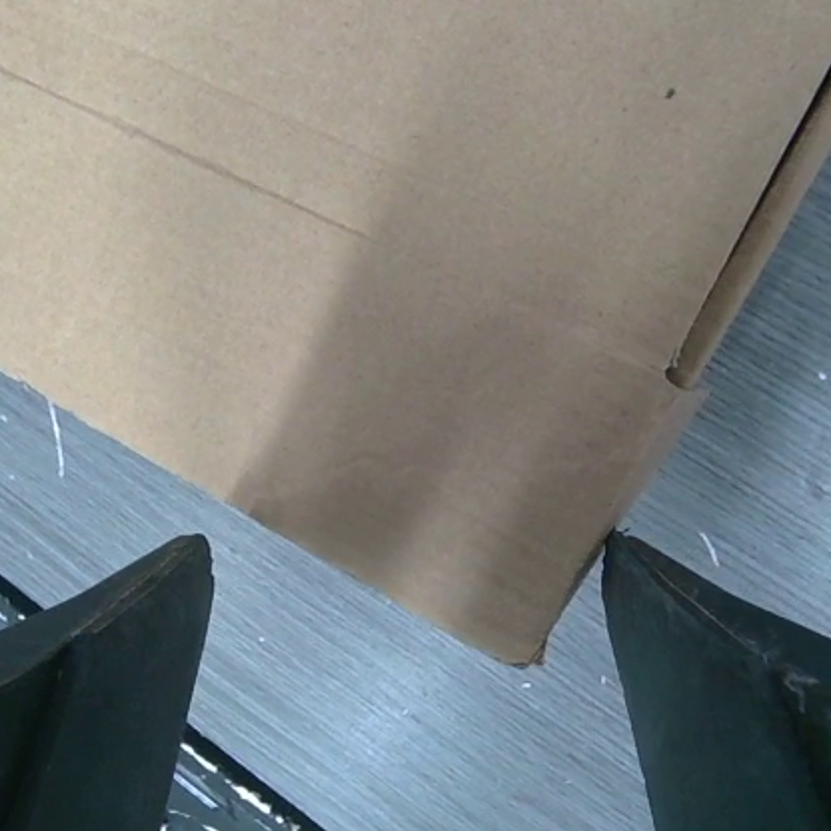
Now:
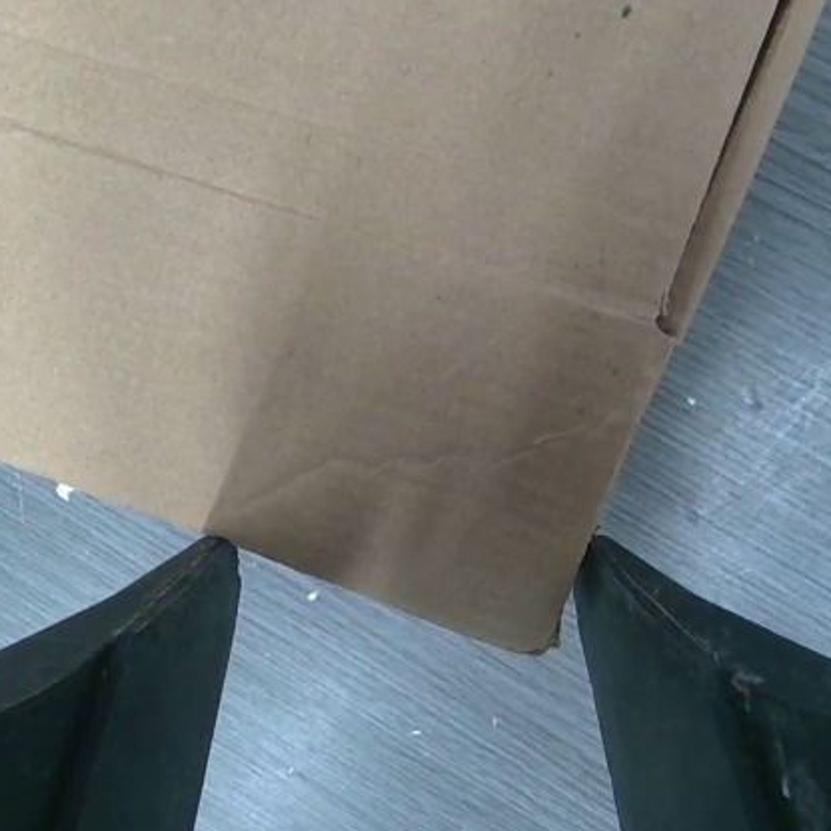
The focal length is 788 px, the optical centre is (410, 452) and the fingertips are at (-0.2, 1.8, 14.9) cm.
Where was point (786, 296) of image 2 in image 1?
out of view
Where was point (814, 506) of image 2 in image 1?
out of view
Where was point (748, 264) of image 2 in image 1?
out of view
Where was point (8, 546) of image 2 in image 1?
[159, 489]
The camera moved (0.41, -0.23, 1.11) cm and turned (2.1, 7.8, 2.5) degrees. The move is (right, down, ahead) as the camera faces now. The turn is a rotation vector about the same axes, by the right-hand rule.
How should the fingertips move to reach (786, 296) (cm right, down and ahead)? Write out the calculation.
Match in image 1: out of view, so can't triangulate
Estimated depth ≈ 16.8 cm
Right of the camera = (x − centre x) × depth / focal length = (786 − 410) × 16.8 / 788 = 8.0 cm
Down from the camera = (y − centre y) × depth / focal length = (296 − 452) × 16.8 / 788 = -3.3 cm
Offset = (right, down, depth) − fingertips = (8.0, -3.3, 16.8) − (-0.2, 1.8, 14.9) = (8.2, -5.1, 1.9) cm
Between the fingers? no
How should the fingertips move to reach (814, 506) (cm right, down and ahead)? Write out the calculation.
Match in image 1: out of view, so can't triangulate
Estimated depth ≈ 17.9 cm
Right of the camera = (x − centre x) × depth / focal length = (814 − 410) × 17.9 / 788 = 9.2 cm
Down from the camera = (y − centre y) × depth / focal length = (506 − 452) × 17.9 / 788 = 1.2 cm
Offset = (right, down, depth) − fingertips = (9.2, 1.2, 17.9) − (-0.2, 1.8, 14.9) = (9.4, -0.6, 3.0) cm
Between the fingers? no
